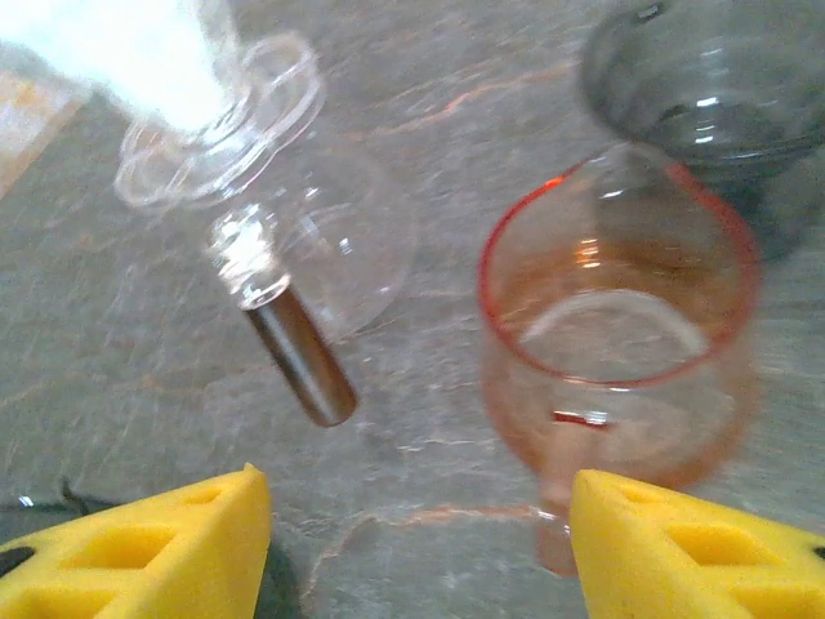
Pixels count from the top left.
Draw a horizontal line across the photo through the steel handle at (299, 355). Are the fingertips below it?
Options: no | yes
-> yes
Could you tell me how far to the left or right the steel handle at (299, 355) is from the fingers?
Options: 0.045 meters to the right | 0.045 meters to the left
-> 0.045 meters to the left
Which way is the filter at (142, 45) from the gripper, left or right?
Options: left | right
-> left
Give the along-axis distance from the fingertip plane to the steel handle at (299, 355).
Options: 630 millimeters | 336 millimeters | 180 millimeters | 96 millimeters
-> 96 millimeters
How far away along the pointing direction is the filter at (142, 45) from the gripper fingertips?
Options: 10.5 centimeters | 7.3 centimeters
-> 10.5 centimeters
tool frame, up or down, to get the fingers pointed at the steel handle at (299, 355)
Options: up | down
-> down
